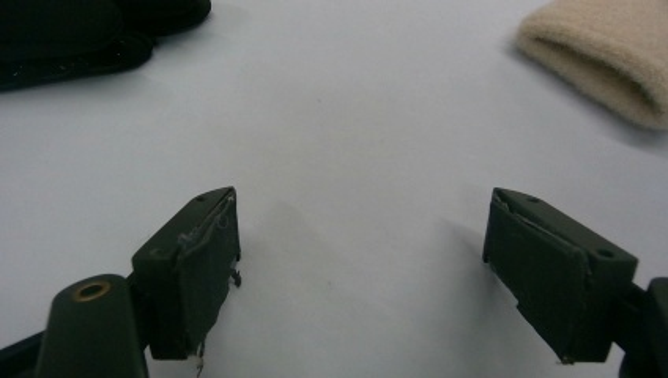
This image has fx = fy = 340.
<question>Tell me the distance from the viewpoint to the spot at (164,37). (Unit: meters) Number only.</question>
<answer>0.154</answer>
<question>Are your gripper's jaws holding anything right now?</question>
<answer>No, they're empty.</answer>
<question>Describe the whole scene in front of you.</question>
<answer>Two dark gripper jaws stand apart over a plain, pale surface with nothing between them. A soft-looking black item is partly in view at the top left, and a fuzzy beige fabric item is partly in view at the top right.</answer>
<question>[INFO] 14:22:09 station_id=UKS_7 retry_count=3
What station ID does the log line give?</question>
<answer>The station ID is UKS_7.</answer>
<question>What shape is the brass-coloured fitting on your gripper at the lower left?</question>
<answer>It is a round ring, which looks oval from this angle.</answer>
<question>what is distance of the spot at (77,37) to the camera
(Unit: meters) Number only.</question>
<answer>0.129</answer>
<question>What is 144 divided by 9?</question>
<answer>16</answer>
